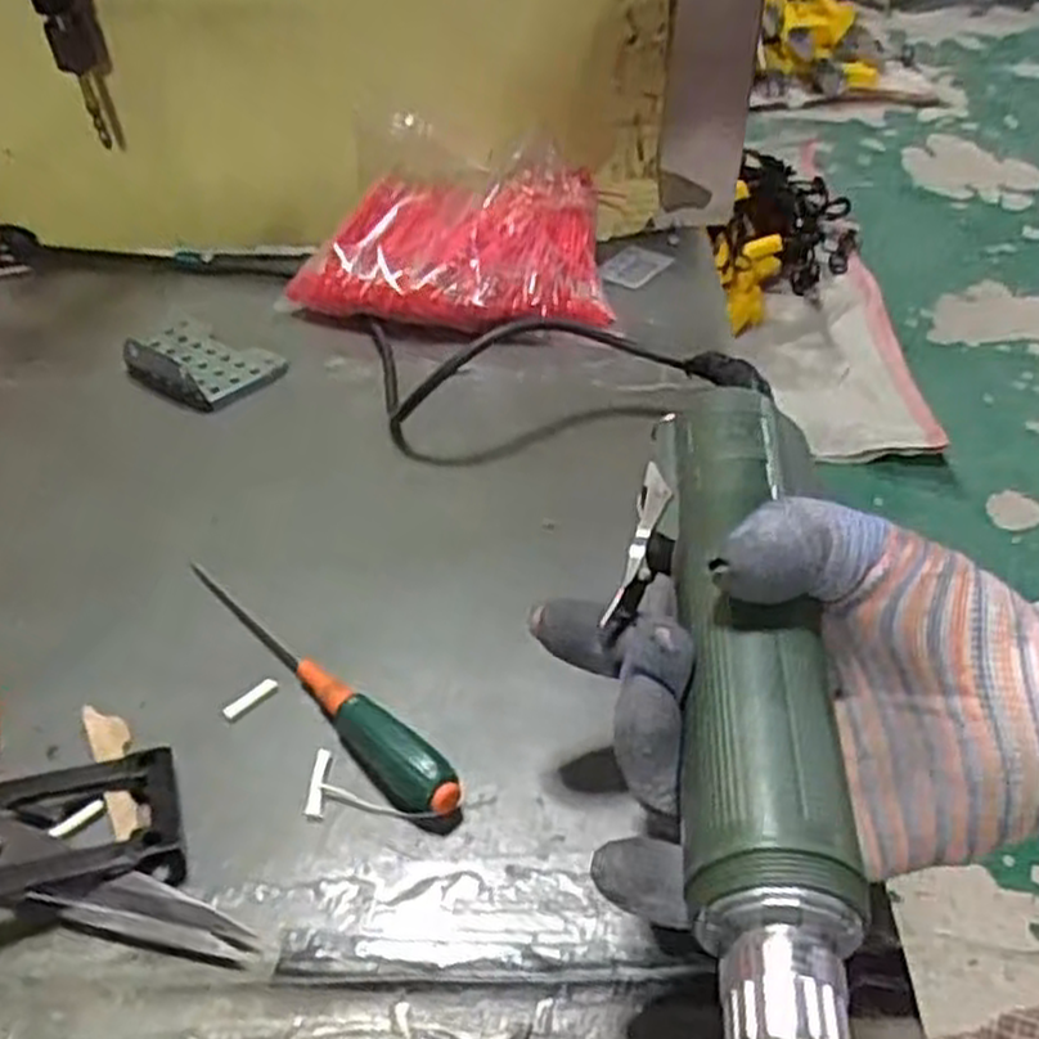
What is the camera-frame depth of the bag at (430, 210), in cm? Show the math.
Edges: (289, 284), (614, 321)
True size parallel to the image plane ≈ 16.7 cm
Apparent size = √((614 − 289)² + (321 − 284)²) = 327 px
Focal length ≈ 1010 px
Distance from the camera = focal length × true size ÷ apparent size = 1010 × 16.7 ÷ 327 = 51.6 cm
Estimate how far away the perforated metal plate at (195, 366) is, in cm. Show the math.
Edges: (127, 339), (258, 388)
True size parallel to the image plane ≈ 6.7 cm
Apparent size = √((258 − 127)² + (388 − 339)²) = 140 px
Distance from the camera = focal length × true size ÷ apparent size = 1010 × 6.7 ÷ 140 = 48.3 cm
